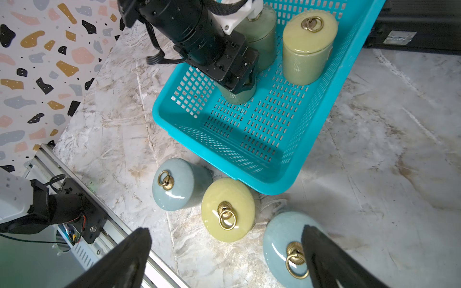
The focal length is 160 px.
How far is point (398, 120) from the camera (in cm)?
26.6
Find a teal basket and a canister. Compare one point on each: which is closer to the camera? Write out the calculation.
Teal basket: at (255, 139), depth ≈ 32.6 cm
Canister: at (311, 30), depth ≈ 24.3 cm
Depths: 24.3 < 32.6
Closer to the camera: canister
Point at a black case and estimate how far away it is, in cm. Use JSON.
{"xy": [415, 25], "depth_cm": 24.9}
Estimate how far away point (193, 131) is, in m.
0.311
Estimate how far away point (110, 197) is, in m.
0.408
